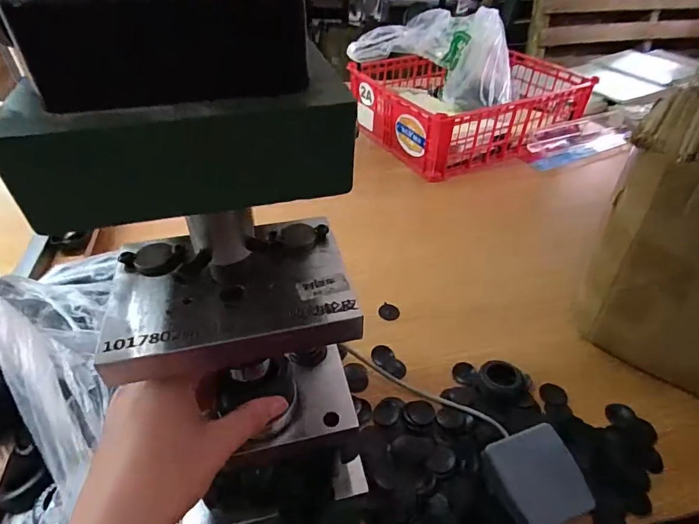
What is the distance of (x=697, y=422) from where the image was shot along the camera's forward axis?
0.47m

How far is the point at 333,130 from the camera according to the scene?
161 mm

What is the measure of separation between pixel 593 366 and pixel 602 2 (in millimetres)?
1855

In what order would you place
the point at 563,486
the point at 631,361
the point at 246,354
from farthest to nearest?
the point at 631,361 → the point at 563,486 → the point at 246,354

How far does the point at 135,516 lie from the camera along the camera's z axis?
0.20m

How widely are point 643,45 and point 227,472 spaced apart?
7.209 feet

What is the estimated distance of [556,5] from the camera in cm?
172.7

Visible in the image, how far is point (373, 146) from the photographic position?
3.117ft

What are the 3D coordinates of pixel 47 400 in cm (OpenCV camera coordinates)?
(-23.9, 10.9, 34.3)

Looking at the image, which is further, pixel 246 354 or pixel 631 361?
pixel 631 361

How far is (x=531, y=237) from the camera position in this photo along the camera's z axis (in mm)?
728

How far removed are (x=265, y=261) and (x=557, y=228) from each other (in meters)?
0.63

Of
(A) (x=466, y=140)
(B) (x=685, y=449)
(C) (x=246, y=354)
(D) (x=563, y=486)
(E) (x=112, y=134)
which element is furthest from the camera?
(A) (x=466, y=140)

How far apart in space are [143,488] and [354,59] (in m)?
0.97

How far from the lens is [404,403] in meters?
0.49

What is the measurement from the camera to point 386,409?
48.2 centimetres

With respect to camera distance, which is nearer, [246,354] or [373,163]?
[246,354]

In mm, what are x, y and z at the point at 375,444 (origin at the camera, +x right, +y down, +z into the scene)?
(27, 190, 454)

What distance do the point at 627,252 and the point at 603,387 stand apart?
16.2 centimetres

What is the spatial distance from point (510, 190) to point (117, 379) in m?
0.78

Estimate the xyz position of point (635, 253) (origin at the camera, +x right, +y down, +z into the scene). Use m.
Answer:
(0.310, -0.009, 0.476)

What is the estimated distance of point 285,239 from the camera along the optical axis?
275 mm

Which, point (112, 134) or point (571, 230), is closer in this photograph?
point (112, 134)
